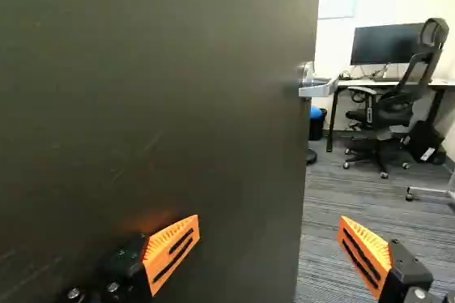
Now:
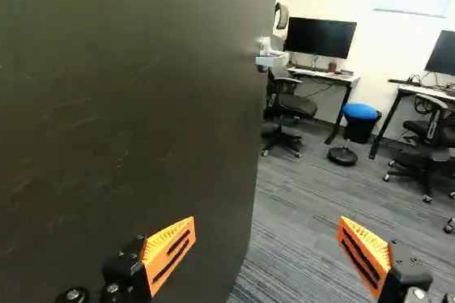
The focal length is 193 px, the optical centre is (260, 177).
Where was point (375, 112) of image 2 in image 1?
[319, 110]
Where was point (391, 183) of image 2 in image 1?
[351, 169]
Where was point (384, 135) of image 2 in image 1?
[334, 128]
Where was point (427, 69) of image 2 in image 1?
[352, 63]
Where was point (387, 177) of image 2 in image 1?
[346, 164]
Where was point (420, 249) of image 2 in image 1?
[392, 223]
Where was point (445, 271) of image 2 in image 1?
[418, 236]
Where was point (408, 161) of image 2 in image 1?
[360, 146]
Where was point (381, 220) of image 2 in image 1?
[352, 206]
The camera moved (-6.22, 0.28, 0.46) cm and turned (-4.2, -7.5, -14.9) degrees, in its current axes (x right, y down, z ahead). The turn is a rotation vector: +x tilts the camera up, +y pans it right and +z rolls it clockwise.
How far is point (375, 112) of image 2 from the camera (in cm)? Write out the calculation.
Same point in image 1: (319, 110)
Lens distortion: small
Without the rotation = (319, 110) rotated by (4.2, 7.5, 14.9) degrees = (369, 112)
Disparity in x = 369 − 375 = -6 px, too small to triangulate
Estimated depth ≈ 181.8 cm
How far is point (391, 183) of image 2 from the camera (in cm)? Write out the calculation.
Same point in image 1: (351, 169)
Lens distortion: small
Without the rotation = (351, 169) rotated by (4.2, 7.5, 14.9) degrees = (385, 183)
Disparity in x = 385 − 391 = -6 px, too small to triangulate
Estimated depth ≈ 190.6 cm
